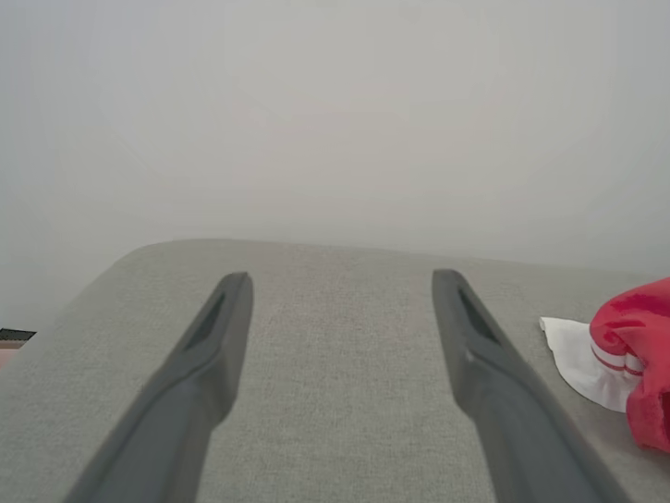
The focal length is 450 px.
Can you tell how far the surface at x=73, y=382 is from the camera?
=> About 35.3 centimetres from the camera.
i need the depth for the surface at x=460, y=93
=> I'd estimate 61.4 centimetres.
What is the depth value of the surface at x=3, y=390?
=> 35.2 centimetres, roughly.
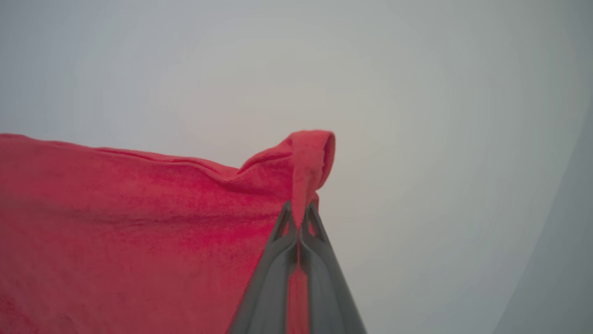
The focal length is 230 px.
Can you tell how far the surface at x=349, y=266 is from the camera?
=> About 35.2 centimetres from the camera.
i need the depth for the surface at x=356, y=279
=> I'd estimate 35.5 centimetres.
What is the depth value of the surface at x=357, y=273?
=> 35.4 centimetres, roughly.
